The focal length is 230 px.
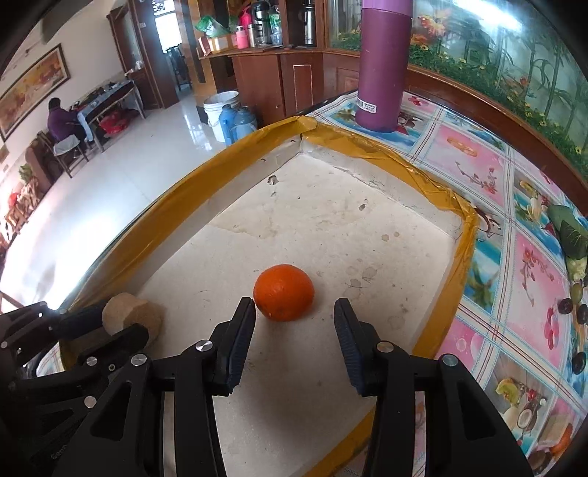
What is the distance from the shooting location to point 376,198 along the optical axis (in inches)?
7.28

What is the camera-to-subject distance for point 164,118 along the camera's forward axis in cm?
232.4

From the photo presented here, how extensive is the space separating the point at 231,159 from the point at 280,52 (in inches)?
47.95

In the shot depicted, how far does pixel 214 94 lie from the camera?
154.7 centimetres

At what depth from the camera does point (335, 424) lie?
0.327ft

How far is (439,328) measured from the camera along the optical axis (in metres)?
0.094

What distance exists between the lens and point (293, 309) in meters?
0.126

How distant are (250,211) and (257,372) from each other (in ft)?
0.418

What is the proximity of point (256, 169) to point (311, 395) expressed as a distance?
0.599 feet

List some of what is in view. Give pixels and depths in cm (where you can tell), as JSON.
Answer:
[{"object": "flowered tablecloth", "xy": [522, 264]}, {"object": "orange", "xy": [284, 292], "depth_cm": 12.5}, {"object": "shallow tray", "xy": [463, 257], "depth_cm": 11.6}, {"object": "tall purple bottle", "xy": [382, 66], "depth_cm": 19.1}]

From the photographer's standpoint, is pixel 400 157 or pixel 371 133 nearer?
pixel 400 157

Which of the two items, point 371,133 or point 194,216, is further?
point 371,133

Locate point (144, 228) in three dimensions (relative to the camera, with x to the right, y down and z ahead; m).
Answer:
(-0.108, -0.013, 0.141)

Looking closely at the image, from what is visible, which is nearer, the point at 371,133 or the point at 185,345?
the point at 185,345

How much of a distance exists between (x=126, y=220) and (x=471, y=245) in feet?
5.836

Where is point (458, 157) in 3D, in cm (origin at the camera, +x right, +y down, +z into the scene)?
(22.9, -12.0, 23.2)

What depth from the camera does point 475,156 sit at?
23.3cm

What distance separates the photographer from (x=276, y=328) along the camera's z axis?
0.450 feet
